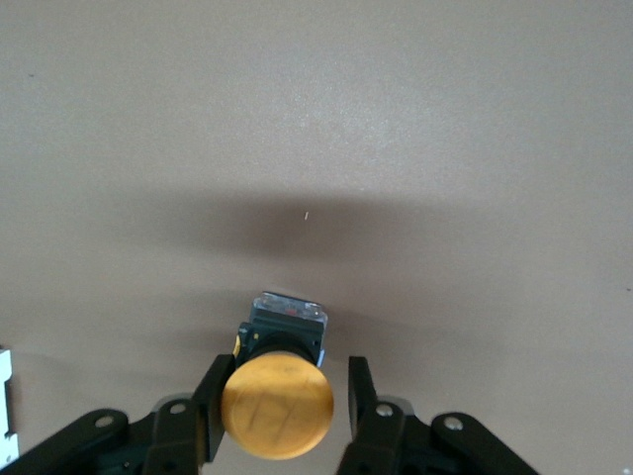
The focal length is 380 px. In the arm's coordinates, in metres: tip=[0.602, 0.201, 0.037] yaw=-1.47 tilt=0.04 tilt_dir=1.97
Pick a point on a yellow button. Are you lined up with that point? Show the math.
Yellow button: at (278, 406)
Where the gripper would land: (293, 378)
Gap right in the picture ~ -0.001 m
Gap up in the picture ~ 0.009 m, after correcting for the viewing angle (in raw pixels, the point is below the landing spot)
Picture right, in the arm's axes = (cos(yaw), sin(yaw)) = (cos(-1.47), sin(-1.47)) = (0.101, -0.995)
Picture up, in the arm's axes = (-sin(yaw), cos(yaw)) = (0.995, 0.101)
Move = gap right * picture right + gap up * picture up = -0.001 * (0.101, -0.995) + 0.009 * (0.995, 0.101) = (0.009, 0.002) m
Goal = tip + move = (0.602, 0.201) + (0.009, 0.002) = (0.611, 0.203) m
Distance to move = sqrt(0.009**2 + 0.002**2) = 0.009 m
Lined up (within 0.02 m)? 0.009 < 0.02, so yes
